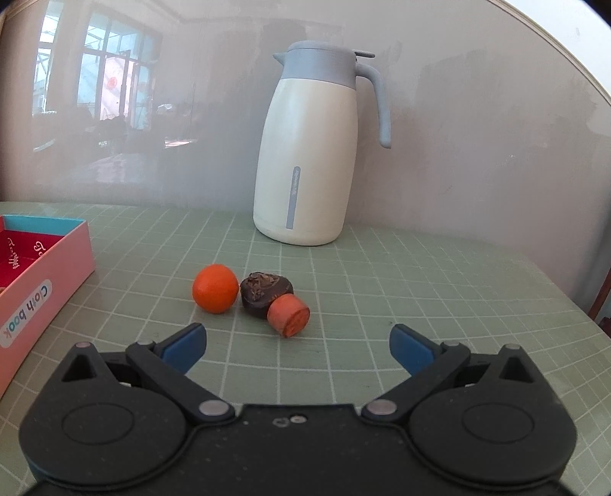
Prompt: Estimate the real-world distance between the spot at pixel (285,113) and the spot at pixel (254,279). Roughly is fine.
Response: 8 in

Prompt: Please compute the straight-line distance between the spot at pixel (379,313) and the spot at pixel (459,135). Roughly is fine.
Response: 15 in

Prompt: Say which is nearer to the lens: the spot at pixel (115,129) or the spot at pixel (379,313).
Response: the spot at pixel (379,313)

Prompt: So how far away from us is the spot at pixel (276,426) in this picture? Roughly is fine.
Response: 2 in

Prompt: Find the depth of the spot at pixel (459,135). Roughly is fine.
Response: 16 in

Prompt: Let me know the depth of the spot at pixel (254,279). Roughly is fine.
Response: 9 in

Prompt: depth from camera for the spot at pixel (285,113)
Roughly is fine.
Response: 12 in

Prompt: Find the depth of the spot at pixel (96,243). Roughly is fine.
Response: 12 in

